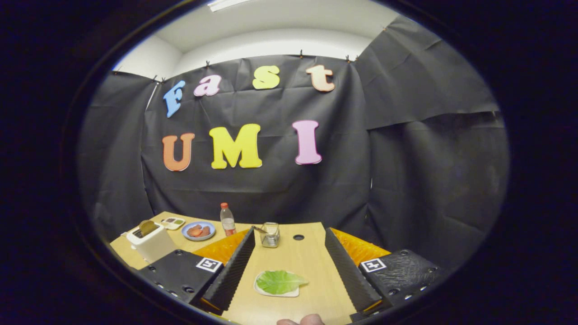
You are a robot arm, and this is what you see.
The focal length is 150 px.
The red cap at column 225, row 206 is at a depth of 22.8 inches.
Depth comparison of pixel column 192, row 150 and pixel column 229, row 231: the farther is pixel column 192, row 150.
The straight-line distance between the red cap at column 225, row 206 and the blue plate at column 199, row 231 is 11.4 inches.
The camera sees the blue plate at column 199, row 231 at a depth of 22.9 inches.
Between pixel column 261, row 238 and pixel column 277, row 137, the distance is 26.4 inches.
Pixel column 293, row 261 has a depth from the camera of 17.6 inches.
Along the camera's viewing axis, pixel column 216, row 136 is 34.7 inches out.
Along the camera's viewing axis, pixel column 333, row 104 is 33.9 inches out.
